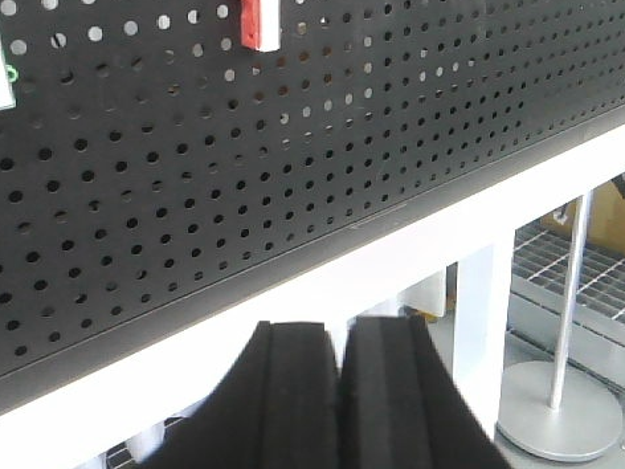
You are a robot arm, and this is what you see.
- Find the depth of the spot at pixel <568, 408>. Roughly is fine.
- Approximately 1389 millimetres
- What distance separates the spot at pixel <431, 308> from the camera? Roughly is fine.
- Approximately 1637 millimetres
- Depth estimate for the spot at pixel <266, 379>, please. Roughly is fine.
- Approximately 92 millimetres
